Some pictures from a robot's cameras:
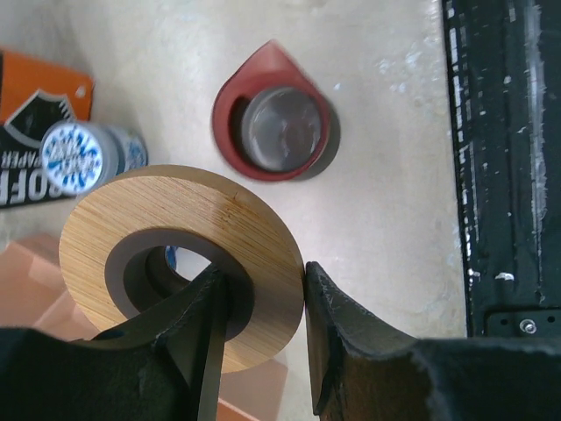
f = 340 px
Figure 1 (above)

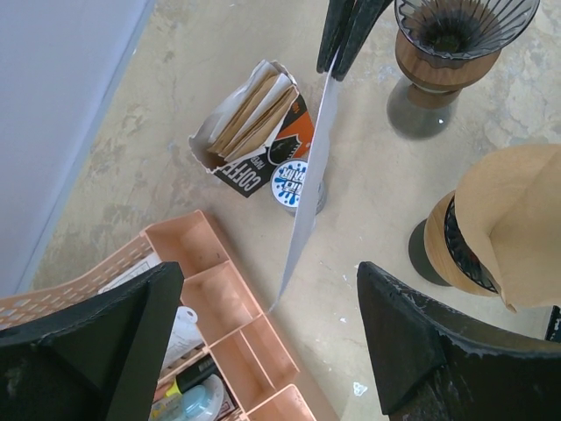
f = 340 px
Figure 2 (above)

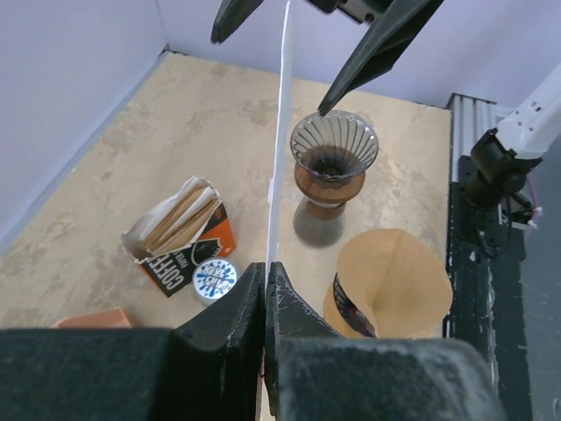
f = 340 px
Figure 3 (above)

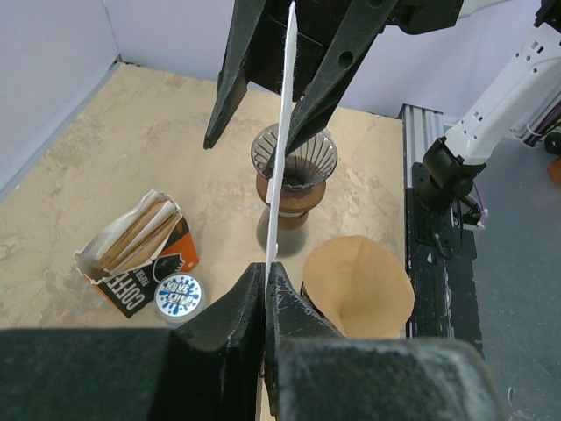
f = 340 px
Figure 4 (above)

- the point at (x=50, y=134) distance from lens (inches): 26.9
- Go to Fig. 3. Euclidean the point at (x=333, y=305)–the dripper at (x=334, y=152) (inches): 8.7
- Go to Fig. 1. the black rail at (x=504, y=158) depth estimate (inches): 12.0
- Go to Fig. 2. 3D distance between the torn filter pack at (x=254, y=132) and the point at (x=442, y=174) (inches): 10.1
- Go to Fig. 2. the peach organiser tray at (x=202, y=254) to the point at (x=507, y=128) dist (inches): 17.8
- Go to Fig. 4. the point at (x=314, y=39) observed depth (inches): 8.4
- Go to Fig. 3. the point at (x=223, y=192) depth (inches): 24.9
